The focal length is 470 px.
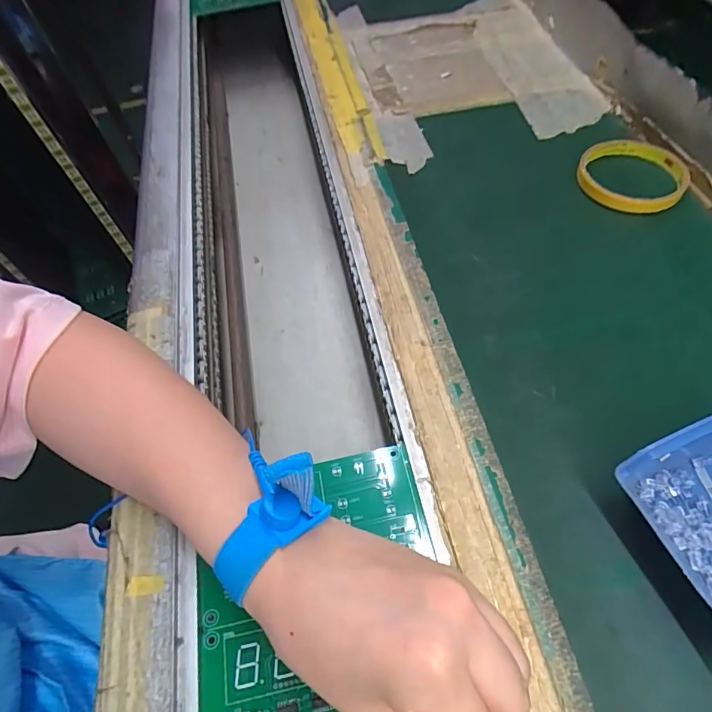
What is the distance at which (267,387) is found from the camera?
459mm

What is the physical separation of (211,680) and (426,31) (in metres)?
0.69

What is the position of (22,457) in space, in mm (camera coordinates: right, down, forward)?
(-198, 61, 283)

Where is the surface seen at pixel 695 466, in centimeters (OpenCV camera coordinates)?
(18.6, 6.1, 24.6)

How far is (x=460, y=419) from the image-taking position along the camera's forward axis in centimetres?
27.6

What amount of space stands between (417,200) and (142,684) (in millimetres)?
375

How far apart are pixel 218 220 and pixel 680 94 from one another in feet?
1.54

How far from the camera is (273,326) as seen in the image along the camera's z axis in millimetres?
495

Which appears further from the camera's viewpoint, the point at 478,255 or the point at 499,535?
the point at 478,255

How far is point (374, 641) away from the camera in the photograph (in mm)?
155

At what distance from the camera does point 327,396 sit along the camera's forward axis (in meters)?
0.44

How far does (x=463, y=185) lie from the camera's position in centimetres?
42.1

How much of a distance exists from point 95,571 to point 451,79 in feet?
1.88

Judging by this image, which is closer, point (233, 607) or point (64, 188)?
point (233, 607)

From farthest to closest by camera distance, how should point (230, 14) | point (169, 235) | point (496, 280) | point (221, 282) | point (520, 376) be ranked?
point (230, 14) → point (221, 282) → point (169, 235) → point (496, 280) → point (520, 376)

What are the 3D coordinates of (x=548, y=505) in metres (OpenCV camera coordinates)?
(0.105, 0.082, 0.248)

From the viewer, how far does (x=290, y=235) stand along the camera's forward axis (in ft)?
1.89

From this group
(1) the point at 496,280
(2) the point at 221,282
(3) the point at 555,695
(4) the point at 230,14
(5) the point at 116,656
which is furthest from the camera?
(4) the point at 230,14

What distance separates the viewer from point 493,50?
53.3 cm

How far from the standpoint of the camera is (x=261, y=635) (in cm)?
23.2

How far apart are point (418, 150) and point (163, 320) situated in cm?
27.0

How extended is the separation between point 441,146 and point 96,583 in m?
0.47

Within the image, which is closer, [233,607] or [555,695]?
[555,695]
